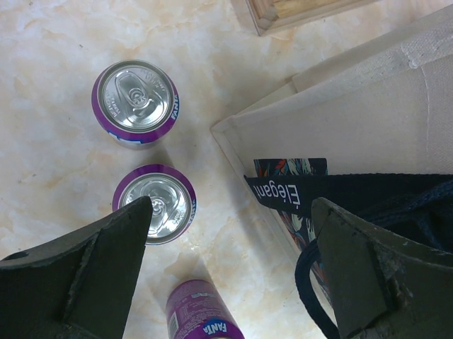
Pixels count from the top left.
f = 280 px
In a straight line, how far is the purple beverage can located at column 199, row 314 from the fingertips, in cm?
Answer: 15.2 centimeters
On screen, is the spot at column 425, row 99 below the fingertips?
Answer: no
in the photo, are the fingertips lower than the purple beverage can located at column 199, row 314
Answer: no
